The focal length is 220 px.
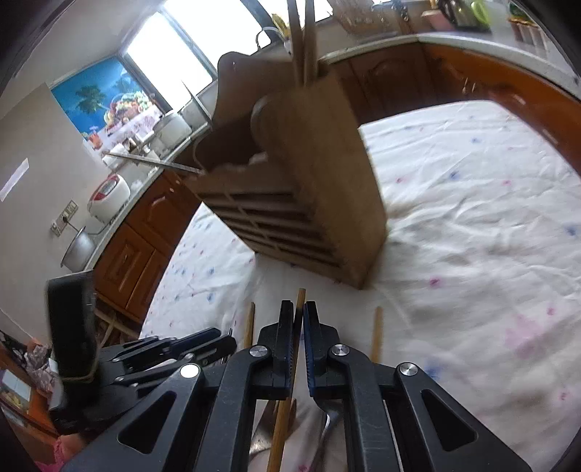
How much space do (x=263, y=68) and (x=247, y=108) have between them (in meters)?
0.042

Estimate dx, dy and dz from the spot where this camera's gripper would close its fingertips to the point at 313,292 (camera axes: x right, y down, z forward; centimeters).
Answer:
(1.4, -0.1, 5.2)

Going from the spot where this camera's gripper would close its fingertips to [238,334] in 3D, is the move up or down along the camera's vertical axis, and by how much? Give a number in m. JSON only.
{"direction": "down", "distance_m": 0.043}

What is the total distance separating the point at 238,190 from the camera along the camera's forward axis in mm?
135

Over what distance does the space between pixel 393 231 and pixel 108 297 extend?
112.3cm

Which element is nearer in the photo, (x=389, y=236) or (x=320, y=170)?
(x=320, y=170)

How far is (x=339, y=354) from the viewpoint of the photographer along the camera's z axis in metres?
0.074

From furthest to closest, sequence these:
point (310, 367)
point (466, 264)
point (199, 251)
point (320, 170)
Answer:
point (199, 251) → point (466, 264) → point (320, 170) → point (310, 367)

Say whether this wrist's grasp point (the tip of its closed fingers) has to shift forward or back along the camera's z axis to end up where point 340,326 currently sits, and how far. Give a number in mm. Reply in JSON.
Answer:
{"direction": "forward", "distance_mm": 22}

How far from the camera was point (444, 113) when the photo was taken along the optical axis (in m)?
0.235

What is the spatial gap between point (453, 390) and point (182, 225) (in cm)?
133.6

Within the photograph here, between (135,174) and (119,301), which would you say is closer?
(119,301)

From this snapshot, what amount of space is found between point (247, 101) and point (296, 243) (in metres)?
0.118

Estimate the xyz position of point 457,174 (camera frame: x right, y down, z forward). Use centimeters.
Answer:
(16.0, -7.3, 16.9)

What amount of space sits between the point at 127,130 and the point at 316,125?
2.208 metres

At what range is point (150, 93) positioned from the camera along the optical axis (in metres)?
1.520

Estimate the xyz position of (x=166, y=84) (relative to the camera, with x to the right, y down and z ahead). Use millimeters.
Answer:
(-1289, -1648, 1503)

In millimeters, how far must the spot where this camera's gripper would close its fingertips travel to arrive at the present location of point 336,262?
42

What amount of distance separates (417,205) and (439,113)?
0.209m

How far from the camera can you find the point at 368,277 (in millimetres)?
163

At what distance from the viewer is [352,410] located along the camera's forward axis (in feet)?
0.159

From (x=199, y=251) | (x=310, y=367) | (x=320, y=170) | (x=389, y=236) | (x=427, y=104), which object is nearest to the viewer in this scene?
(x=310, y=367)

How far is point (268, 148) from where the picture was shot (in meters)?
0.087

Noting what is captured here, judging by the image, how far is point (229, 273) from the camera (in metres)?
0.254

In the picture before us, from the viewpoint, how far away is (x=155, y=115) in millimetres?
1622

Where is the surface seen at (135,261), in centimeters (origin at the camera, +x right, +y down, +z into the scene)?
(-78.3, 6.2, 90.1)
